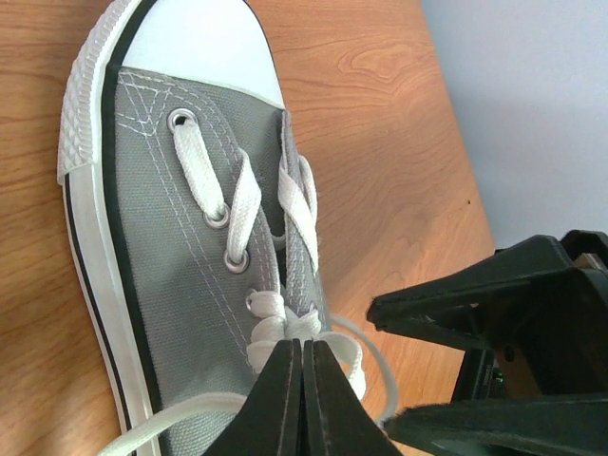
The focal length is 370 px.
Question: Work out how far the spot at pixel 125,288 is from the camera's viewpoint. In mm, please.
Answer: 114

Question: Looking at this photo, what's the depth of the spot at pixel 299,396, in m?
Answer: 0.066

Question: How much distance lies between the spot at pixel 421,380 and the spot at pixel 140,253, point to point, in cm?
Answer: 27.2

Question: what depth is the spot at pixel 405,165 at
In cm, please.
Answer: 37.1

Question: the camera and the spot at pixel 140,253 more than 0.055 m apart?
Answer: Yes

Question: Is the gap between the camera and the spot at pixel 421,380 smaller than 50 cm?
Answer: Yes

